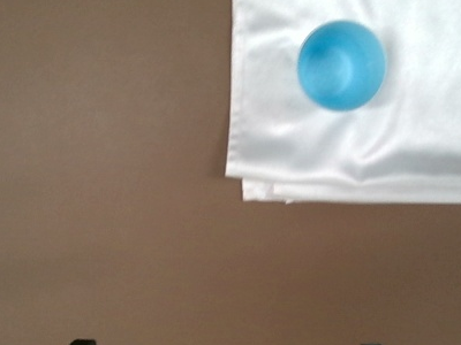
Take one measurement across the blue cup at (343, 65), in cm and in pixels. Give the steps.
Physical size ≈ 8.4 cm
Edge pixels: (297, 65), (385, 65)
Size in pixels = 385 − 297 = 88 px
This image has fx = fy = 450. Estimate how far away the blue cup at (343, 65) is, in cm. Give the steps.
Distance from the camera = focal length × physical size / size in pixels = 450 × 8.4 / 88 = 43.0 cm
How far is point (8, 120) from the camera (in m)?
0.47
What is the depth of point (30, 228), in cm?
49.1
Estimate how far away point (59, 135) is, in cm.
47.0
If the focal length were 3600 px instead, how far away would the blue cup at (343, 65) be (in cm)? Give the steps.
Distance from the camera = focal length × physical size / size in pixels = 3600 × 8.4 / 88 = 343.6 cm
